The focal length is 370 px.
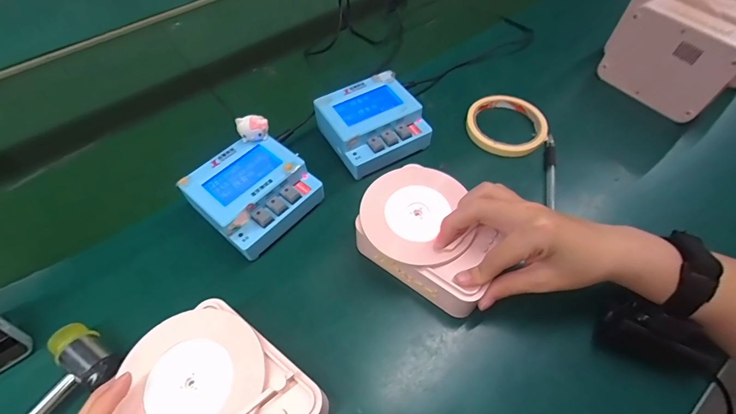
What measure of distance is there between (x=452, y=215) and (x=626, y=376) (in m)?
0.20

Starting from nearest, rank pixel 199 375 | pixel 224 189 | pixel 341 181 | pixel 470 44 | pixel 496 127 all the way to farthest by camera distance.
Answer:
pixel 199 375 < pixel 224 189 < pixel 341 181 < pixel 496 127 < pixel 470 44

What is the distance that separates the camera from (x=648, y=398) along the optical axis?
295 millimetres

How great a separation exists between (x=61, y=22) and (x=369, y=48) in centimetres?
58.9

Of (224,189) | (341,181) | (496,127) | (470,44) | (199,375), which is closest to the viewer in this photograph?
(199,375)

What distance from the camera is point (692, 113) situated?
0.42 metres

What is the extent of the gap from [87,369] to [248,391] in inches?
5.37

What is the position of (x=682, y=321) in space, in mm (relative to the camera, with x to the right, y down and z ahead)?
(241, 88, 280)

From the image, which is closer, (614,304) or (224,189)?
(614,304)

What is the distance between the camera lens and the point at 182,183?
0.35m

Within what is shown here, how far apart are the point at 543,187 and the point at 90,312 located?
1.493 ft

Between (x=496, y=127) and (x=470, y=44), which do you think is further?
(x=470, y=44)

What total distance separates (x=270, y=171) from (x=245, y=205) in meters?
0.05

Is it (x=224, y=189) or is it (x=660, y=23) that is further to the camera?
(x=660, y=23)

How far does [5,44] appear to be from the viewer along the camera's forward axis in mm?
612

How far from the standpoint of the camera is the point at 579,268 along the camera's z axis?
10.41 inches

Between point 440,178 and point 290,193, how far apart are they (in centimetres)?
14.6

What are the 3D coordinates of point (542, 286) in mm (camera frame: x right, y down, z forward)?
(134, 61, 280)

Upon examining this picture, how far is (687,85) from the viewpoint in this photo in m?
0.42

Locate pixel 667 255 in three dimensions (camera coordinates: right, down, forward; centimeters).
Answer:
(22.4, 3.7, 27.4)

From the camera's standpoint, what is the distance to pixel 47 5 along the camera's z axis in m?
0.70

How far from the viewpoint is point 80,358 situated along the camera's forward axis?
28.3 centimetres

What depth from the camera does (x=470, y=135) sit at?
1.444 ft
